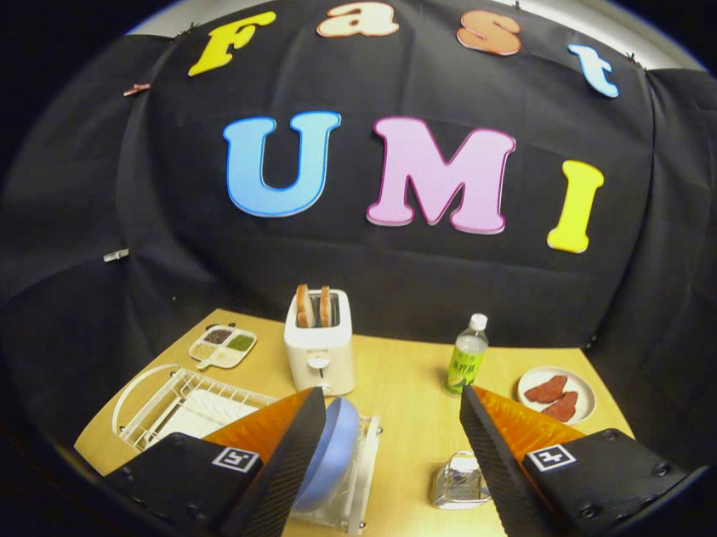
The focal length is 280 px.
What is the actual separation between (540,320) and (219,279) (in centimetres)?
101.7

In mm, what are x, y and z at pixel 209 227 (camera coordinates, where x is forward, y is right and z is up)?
(724, -437, 139)

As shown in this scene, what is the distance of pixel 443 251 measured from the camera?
0.67 m

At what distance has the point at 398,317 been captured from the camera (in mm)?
752

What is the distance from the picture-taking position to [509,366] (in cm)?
54.7

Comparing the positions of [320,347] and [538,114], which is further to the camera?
[538,114]

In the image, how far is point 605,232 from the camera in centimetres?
58.8

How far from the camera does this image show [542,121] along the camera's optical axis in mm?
503

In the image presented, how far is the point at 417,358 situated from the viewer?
0.60 metres

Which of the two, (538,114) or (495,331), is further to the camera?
(495,331)

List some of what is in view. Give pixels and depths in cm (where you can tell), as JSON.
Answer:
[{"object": "small shiny wire basket", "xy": [459, 481]}, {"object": "green-labelled bottle", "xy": [467, 358], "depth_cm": 43.2}, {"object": "white toaster", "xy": [319, 349], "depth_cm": 42.9}, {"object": "white wire dish rack", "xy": [183, 404]}, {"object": "divided snack tray", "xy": [223, 346], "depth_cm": 59.7}, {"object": "blue plate", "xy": [333, 462]}]

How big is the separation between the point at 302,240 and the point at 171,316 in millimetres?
639

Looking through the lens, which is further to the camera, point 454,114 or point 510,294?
point 510,294

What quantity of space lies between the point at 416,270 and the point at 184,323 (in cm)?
86.3

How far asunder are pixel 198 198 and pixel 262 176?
0.23m

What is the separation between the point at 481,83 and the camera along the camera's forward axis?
0.49 meters

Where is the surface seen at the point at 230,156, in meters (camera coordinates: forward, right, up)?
(0.632, -0.352, 0.339)

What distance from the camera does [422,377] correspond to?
1.757 feet
